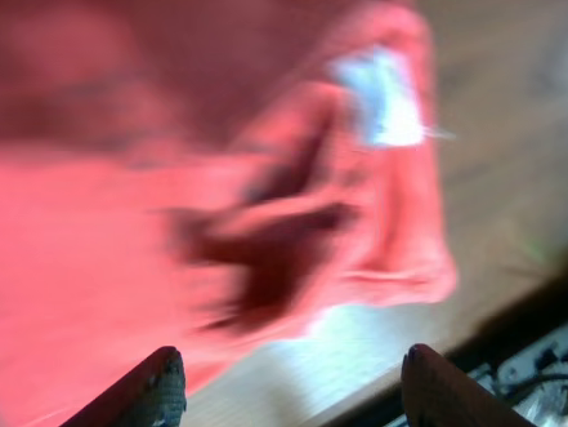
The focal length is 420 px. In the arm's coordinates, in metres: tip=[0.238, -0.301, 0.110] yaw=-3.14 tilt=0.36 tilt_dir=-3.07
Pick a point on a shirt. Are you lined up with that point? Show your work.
Shirt: at (112, 194)
Spot straight below the gripper: (203, 190)
Offset right in the image ~ -0.040 m
Offset up in the image ~ 0.003 m
Image right, in the arm's axes = (cos(yaw), sin(yaw)) = (cos(-3.14), sin(-3.14)) = (-1.000, -0.002)
Image up, in the arm's axes = (-sin(yaw), cos(yaw)) = (0.002, -1.000)
Move = offset right * image right + offset up * image up = -0.040 * (-1.000, -0.002) + 0.003 * (0.002, -1.000) = (0.040, -0.003) m
Target = tip + move = (0.238, -0.301) + (0.040, -0.003) = (0.278, -0.304) m
Distance to move = sqrt(0.040**2 + (-0.003)**2) = 0.040 m
Lined up (within 0.02 m)? 0.040 >= 0.02, so no
